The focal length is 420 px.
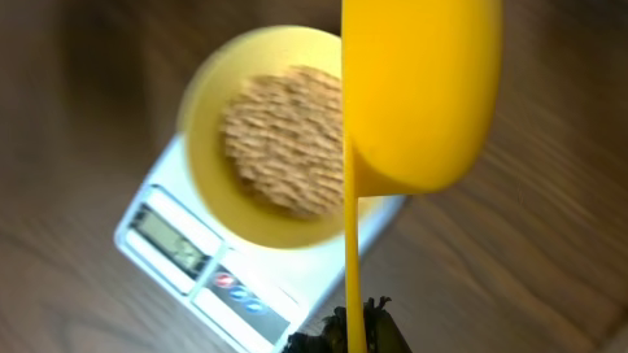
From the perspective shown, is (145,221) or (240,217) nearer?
(240,217)

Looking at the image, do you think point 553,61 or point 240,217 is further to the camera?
point 553,61

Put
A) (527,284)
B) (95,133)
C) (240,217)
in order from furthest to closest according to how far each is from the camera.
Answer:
(95,133) → (527,284) → (240,217)

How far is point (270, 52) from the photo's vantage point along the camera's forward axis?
9.55 inches

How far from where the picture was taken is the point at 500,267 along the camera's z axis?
27.6cm

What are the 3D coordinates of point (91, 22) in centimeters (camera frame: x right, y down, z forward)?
(-17.5, -12.1, 35.1)

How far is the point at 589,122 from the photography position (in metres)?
0.266

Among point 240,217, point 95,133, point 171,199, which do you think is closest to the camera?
point 240,217

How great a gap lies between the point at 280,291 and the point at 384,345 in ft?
0.746

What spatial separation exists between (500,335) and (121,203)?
30.0 centimetres

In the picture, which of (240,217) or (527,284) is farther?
(527,284)

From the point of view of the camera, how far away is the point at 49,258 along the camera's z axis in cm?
35.6

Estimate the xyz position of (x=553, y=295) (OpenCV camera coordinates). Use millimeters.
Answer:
(162, 80, 268)

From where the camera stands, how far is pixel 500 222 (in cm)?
27.7

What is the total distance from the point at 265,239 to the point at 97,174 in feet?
0.613

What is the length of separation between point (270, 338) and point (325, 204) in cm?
10.9

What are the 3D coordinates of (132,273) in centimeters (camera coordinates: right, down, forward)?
(-14.1, 7.6, 33.8)

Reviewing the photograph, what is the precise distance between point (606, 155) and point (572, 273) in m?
0.082

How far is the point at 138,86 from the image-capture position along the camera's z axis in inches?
13.42

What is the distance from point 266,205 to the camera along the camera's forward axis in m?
0.264

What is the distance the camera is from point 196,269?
307 mm

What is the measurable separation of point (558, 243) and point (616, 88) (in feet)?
0.356

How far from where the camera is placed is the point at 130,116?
342mm
